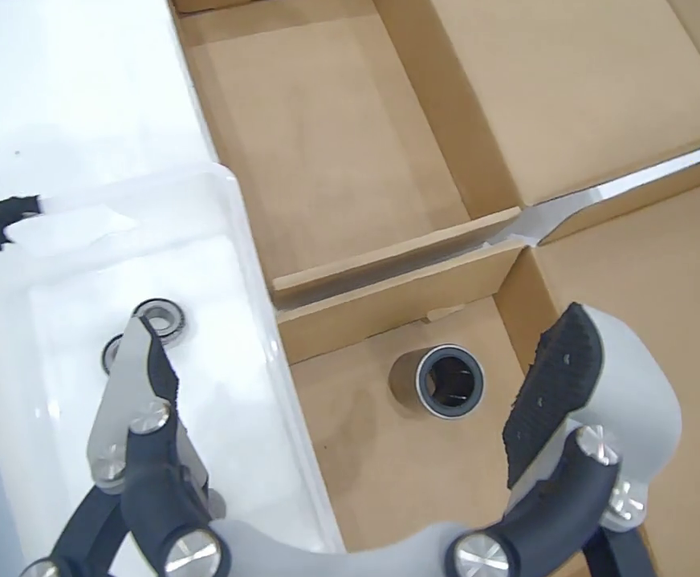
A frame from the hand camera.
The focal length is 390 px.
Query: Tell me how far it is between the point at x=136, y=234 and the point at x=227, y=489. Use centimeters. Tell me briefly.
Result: ~20.8cm
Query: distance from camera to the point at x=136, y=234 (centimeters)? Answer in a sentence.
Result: It's roughly 29.3cm from the lens.
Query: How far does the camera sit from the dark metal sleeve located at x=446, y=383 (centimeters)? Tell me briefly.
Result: Depth: 28.9cm.
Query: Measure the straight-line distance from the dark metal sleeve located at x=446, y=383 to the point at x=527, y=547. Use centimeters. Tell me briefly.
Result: Estimated: 23.4cm.
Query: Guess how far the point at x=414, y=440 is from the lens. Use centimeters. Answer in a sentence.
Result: I'd say 31.1cm.
